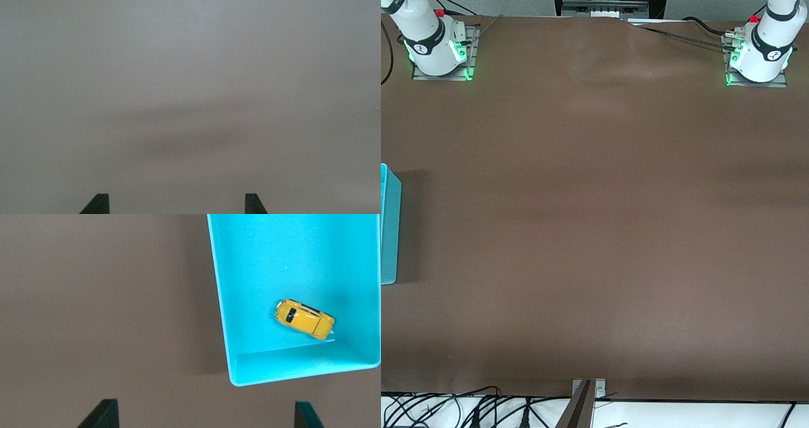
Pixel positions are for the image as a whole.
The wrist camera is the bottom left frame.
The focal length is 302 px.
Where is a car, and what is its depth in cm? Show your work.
Location: (304, 319)
Edges: (277, 307), (331, 330)
Size in pixels = √((331 - 277)² + (330 - 307)²) = 59 px
Actual size ≈ 10.5 cm
Distance = focal length · actual size / size in pixels = 302 · 10.5 / 59 = 53.7 cm
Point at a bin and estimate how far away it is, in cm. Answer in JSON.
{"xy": [266, 266], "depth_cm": 53.2}
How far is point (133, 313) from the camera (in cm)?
54.1
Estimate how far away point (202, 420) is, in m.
0.587
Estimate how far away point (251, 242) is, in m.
0.523
